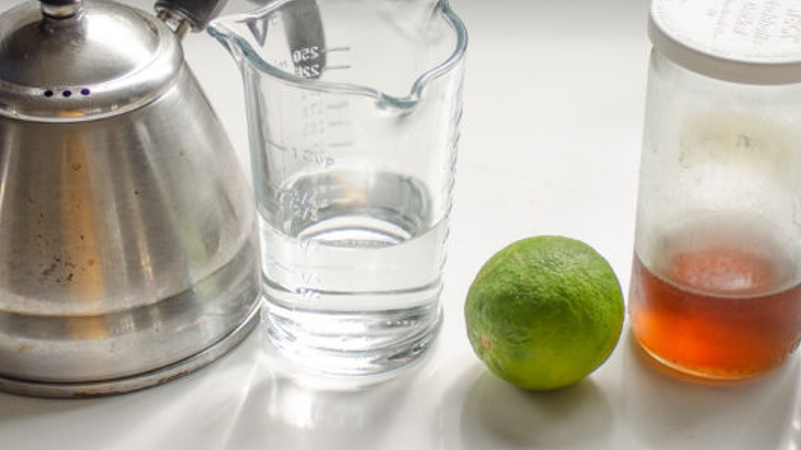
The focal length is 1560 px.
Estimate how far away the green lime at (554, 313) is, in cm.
74.2
